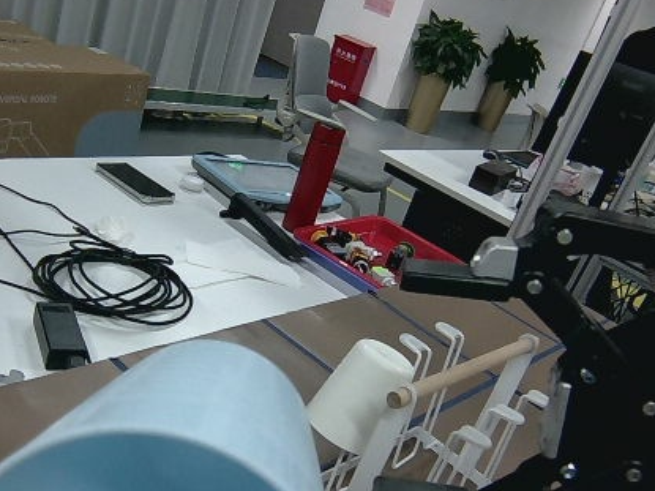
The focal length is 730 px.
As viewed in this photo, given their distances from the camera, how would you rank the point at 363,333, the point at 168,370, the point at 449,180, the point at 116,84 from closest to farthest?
1. the point at 168,370
2. the point at 363,333
3. the point at 449,180
4. the point at 116,84

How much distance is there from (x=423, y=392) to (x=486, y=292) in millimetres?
321

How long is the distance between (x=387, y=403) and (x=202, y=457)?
409 mm

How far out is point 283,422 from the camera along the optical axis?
167mm

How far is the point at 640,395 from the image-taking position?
258 mm

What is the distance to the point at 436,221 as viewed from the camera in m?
2.26

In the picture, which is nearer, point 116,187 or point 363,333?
point 363,333

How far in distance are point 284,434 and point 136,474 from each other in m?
0.06

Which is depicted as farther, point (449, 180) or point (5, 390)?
point (449, 180)

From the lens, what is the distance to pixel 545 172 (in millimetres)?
1397

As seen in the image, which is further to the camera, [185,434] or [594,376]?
[594,376]

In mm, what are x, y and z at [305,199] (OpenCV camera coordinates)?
(-44, -89, 1446)

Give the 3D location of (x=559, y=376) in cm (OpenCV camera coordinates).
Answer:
(8.4, 4.7, 26.8)

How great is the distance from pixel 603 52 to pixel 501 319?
19.79 inches

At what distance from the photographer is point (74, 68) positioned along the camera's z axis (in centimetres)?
309.2

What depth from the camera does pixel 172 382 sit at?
16.1 cm

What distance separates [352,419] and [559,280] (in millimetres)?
382

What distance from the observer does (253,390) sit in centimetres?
17.4

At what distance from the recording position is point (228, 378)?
175mm

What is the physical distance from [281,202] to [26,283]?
638 mm

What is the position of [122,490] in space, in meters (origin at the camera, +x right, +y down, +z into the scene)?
(-0.055, 0.065, 0.189)

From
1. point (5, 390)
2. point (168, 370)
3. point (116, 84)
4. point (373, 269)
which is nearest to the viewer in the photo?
point (168, 370)

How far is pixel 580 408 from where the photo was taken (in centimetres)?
26.4
